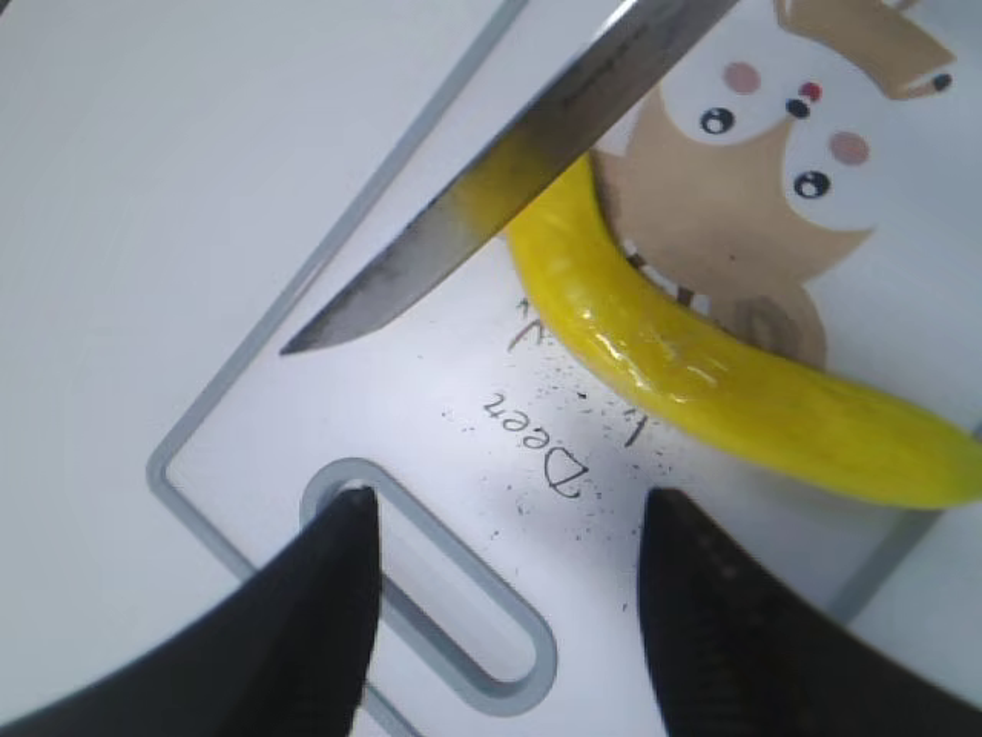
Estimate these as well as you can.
Centering the tool tip on the cartoon deer calls for a sideways translation of 7.0 centimeters to the right.
From the hand camera's perspective, the cartoon deer is offset from the gripper centerline by 2.8 centimeters up.
Only counting the approach direction, the cartoon deer is forward of the fingertip plane by 16.5 centimeters.
